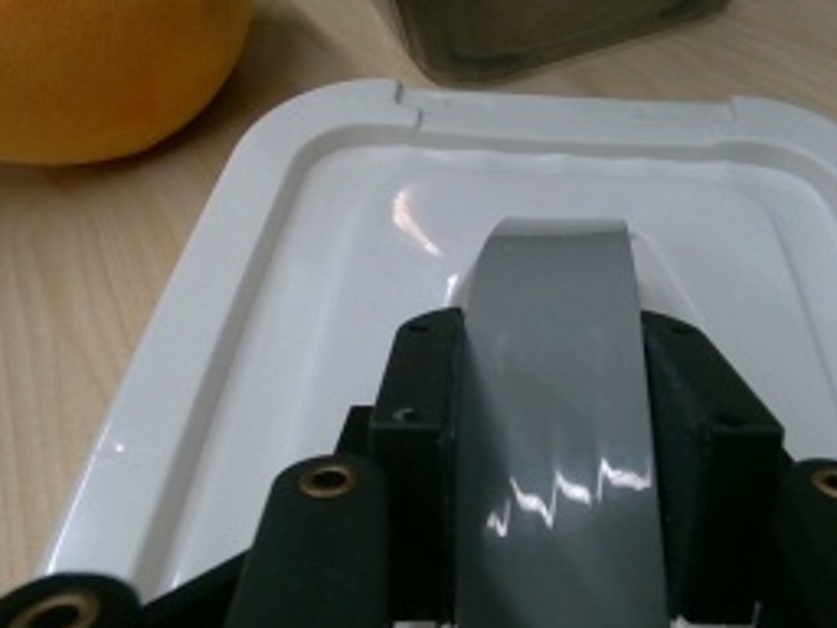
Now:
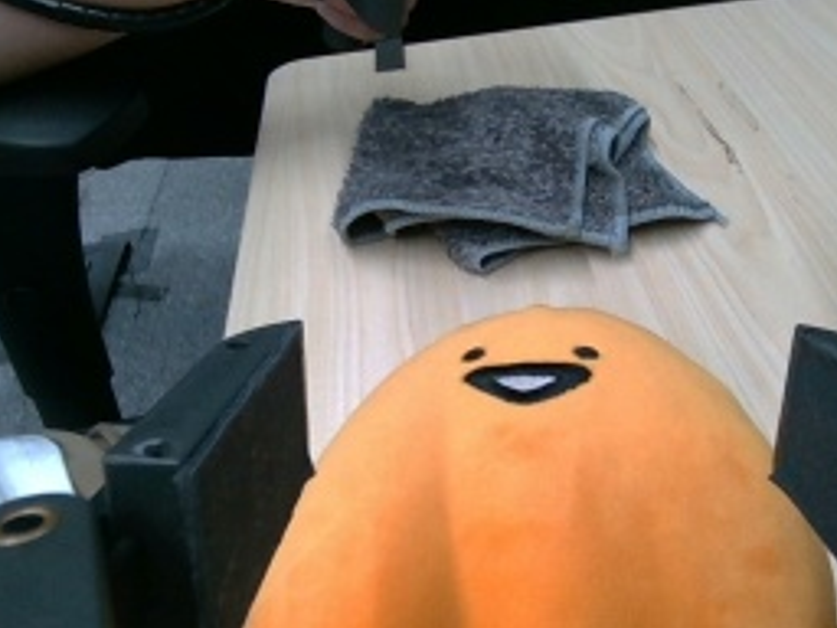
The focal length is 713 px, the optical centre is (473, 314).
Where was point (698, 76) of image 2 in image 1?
out of view
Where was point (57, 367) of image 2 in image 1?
out of view
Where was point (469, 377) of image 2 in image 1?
out of view
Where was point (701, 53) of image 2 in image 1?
out of view
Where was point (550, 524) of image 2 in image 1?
out of view
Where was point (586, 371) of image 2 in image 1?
out of view
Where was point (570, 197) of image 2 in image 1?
out of view
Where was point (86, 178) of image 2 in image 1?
out of view
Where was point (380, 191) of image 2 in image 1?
out of view
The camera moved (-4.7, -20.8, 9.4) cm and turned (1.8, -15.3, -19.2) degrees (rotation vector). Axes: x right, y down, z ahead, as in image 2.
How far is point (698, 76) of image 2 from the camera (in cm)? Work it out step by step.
In image 1: out of view, so can't triangulate
Estimated depth ≈ 44.8 cm
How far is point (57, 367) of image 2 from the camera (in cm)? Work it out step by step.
In image 1: out of view, so can't triangulate
Estimated depth ≈ 50.8 cm
